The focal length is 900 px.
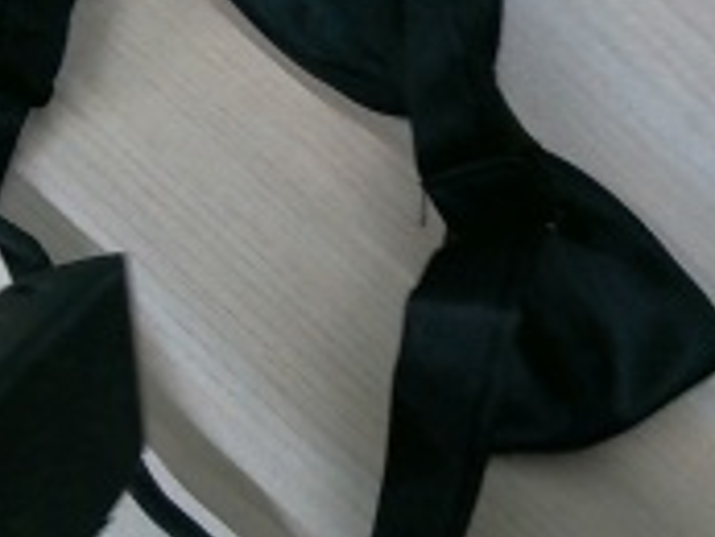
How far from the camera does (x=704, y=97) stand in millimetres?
149

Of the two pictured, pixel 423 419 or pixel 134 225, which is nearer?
pixel 423 419

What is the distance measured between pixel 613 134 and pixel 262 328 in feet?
0.224

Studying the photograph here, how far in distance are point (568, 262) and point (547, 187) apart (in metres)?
0.013

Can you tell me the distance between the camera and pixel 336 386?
5.98 inches

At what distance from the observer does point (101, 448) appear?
89 mm

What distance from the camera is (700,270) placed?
14.8cm

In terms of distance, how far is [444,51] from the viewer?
0.143 meters

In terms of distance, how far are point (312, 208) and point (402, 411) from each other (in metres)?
0.044

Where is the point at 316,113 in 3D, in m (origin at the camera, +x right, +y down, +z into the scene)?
(-0.007, -0.027, 0.154)

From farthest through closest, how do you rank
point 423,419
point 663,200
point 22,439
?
point 663,200, point 423,419, point 22,439

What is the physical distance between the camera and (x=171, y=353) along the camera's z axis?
15.4 cm

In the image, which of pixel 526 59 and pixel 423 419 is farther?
pixel 526 59

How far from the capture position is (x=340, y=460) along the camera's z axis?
15.1 cm

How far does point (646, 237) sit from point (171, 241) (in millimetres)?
79

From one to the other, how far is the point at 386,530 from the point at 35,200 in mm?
81

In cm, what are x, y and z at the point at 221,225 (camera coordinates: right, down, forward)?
(-2.3, -0.7, 15.5)

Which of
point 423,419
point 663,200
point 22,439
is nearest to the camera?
point 22,439

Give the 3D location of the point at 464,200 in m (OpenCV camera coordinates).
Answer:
(0.017, -0.011, 0.141)

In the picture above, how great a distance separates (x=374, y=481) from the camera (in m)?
0.151

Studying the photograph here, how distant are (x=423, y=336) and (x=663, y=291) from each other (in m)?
0.047

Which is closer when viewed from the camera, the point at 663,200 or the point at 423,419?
the point at 423,419

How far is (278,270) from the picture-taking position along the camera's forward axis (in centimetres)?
15.3
